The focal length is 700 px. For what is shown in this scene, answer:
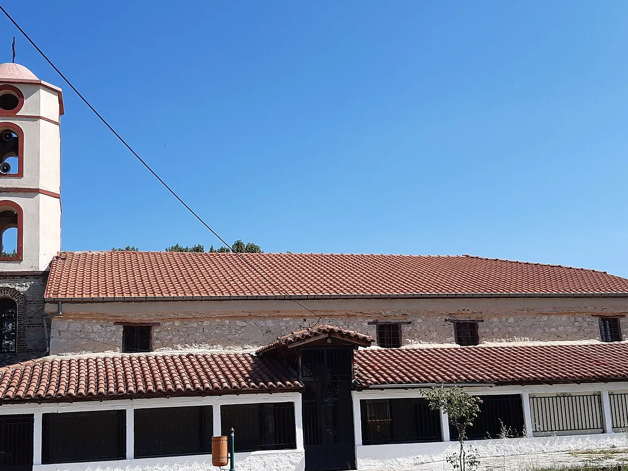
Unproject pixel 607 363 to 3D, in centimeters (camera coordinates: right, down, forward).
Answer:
(983, 431, 2351)

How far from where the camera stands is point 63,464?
684 inches

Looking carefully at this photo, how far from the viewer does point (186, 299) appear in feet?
72.9

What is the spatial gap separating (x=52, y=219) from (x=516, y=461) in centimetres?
1698

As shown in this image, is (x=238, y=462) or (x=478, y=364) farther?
(x=478, y=364)

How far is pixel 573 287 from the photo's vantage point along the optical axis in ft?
87.2

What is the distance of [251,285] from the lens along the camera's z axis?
78.9 ft

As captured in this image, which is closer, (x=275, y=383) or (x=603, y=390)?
(x=275, y=383)

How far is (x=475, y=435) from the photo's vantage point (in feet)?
70.2

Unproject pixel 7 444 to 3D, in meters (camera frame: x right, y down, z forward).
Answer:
(-7.78, 5.30, 17.35)

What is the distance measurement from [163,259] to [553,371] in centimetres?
1462

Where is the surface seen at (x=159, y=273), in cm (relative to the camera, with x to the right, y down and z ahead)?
(-553, 137, 2477)

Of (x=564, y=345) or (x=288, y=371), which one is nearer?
(x=288, y=371)

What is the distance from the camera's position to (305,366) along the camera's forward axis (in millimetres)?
20258

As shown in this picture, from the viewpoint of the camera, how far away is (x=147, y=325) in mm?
22148

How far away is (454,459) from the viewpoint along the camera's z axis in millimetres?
19320

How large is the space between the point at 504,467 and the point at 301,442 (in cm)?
545

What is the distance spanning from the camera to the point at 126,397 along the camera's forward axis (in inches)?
705

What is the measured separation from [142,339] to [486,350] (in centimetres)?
1167

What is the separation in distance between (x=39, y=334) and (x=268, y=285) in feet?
25.7

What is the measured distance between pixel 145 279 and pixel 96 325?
276 cm
